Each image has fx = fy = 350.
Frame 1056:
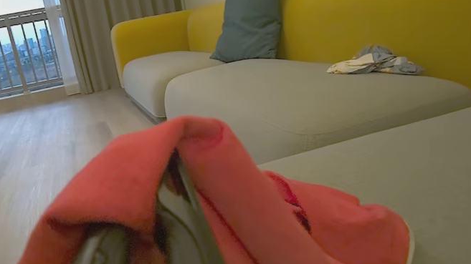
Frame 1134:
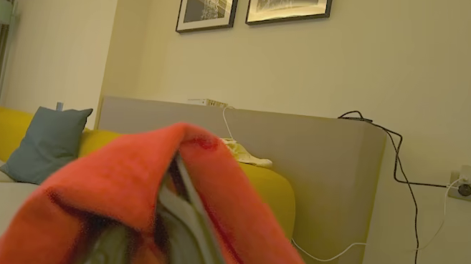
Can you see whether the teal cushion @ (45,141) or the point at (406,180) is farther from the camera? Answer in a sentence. When the teal cushion @ (45,141) and the point at (406,180) are compared by camera distance, the farther is the teal cushion @ (45,141).
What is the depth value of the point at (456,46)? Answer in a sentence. In this image, the depth of the point at (456,46) is roughly 1.33 meters.
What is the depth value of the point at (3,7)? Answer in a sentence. The distance from the camera to the point at (3,7) comes out to 2.83 meters.
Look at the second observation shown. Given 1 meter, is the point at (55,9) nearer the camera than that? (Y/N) N
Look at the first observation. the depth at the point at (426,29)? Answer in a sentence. The point at (426,29) is at a depth of 1.14 meters.
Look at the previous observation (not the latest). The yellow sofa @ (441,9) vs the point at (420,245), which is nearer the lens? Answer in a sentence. Of the yellow sofa @ (441,9) and the point at (420,245), the one in front from the camera's view is the point at (420,245).
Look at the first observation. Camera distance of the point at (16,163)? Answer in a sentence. The estimated depth of the point at (16,163) from the camera is 1.79 meters.
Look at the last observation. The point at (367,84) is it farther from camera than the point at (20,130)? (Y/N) N
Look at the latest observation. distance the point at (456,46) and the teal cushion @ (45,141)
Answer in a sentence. The point at (456,46) and the teal cushion @ (45,141) sit about 1.65 meters from each other.
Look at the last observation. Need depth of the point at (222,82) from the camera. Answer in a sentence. The point at (222,82) is at a depth of 1.87 meters.
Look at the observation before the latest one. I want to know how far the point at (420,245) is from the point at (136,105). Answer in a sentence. The 3D distance between the point at (420,245) and the point at (136,105) comes to 2.43 meters.
